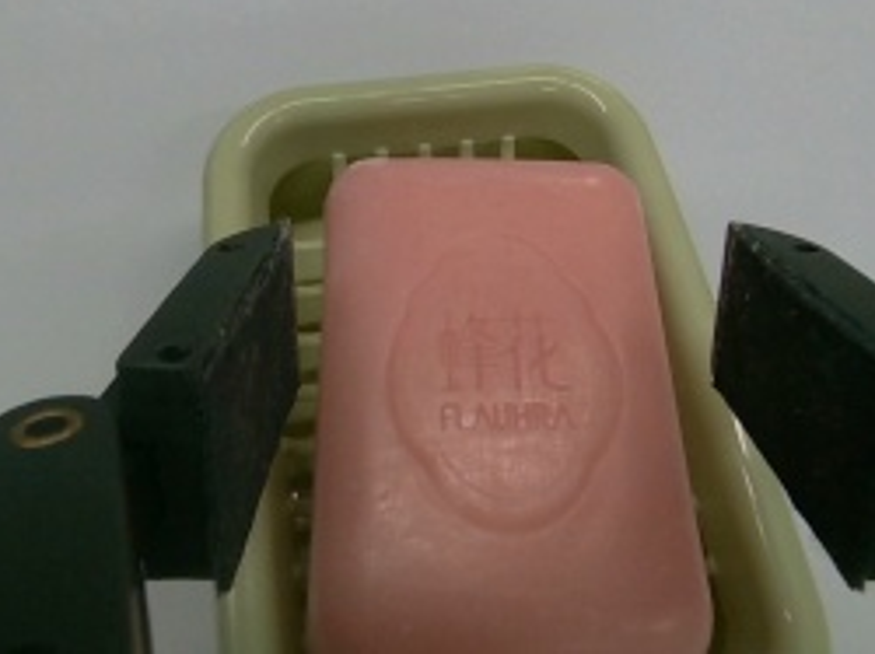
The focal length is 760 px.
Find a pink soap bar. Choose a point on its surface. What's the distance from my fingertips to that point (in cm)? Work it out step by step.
Where the fingertips would meet: pixel (492, 285), depth ≈ 11.4 cm
Pink soap bar: pixel (505, 540), depth ≈ 9.5 cm
Ahead = object depth − fingertip depth = 9.5 − 11.4 = -1.9 cm
Right of the fingertips ≈ 0.0 cm
Down from the fingertips ≈ 3.1 cm
Total distance = √(ahead² + right² + down²) = √((-1.9)² + 0.0² + 3.1²) = 3.6 cm
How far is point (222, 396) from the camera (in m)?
0.071
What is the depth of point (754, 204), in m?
0.177
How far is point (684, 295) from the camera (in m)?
0.131
